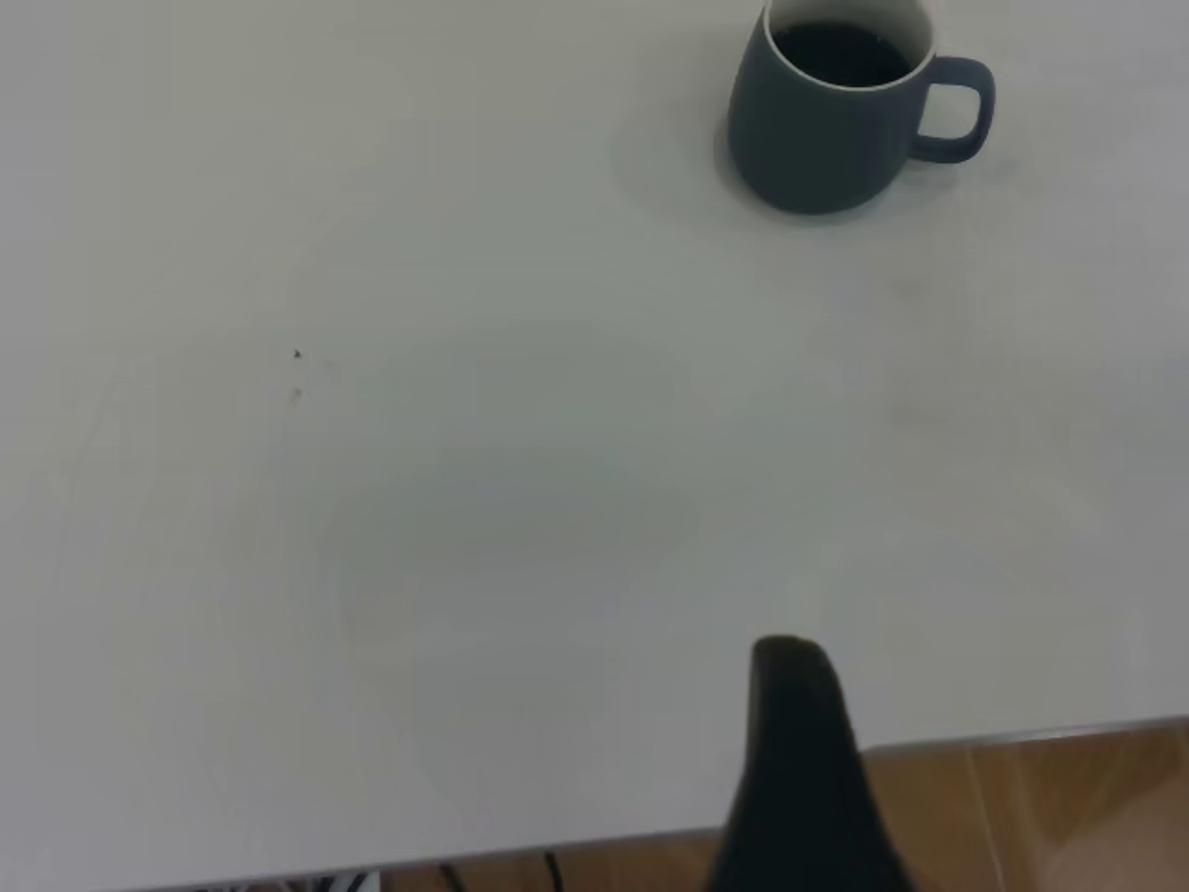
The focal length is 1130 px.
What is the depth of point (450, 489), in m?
0.516
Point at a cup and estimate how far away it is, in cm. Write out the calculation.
Pixel: (825, 131)
Edge pixels: (729, 107), (994, 107)
Size in the image = 994 − 729 = 265 px
Actual size ≈ 13.3 cm
Depth = focal length × actual size / size in the image = 1130 × 13.3 / 265 = 56.7 cm
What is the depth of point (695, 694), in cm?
48.0
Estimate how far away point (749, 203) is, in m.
0.587
